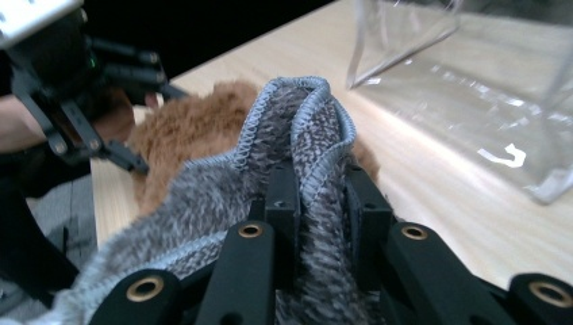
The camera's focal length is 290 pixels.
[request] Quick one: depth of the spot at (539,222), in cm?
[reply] approx. 20.8 centimeters
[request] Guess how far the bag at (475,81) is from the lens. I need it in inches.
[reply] approx. 13.2 inches
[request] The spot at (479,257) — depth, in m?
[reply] approx. 0.201 meters
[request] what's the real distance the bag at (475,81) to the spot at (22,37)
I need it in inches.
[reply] approx. 16.4 inches
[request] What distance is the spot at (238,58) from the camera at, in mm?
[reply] approx. 550 millimeters
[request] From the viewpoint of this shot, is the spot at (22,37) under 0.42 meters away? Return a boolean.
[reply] true
